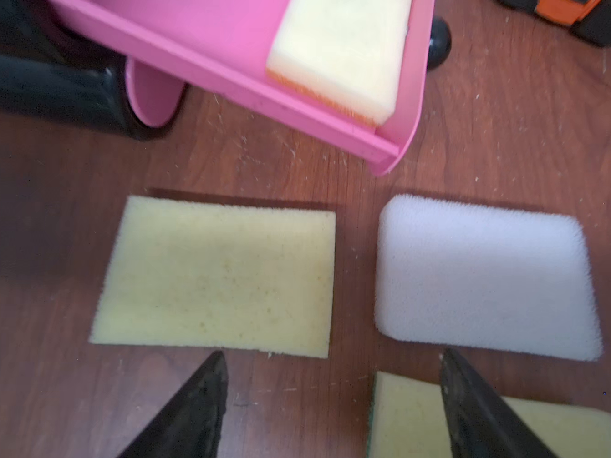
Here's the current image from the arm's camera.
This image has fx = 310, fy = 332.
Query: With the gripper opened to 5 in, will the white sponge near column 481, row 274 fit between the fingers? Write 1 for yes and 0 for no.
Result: 1
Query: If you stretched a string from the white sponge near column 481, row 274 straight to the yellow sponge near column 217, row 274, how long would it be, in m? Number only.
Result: 0.145
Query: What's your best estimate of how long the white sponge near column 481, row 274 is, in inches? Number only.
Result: 5.0
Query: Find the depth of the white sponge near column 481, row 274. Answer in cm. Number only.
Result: 17.1
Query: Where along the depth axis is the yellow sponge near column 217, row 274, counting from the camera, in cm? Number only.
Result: 16.5
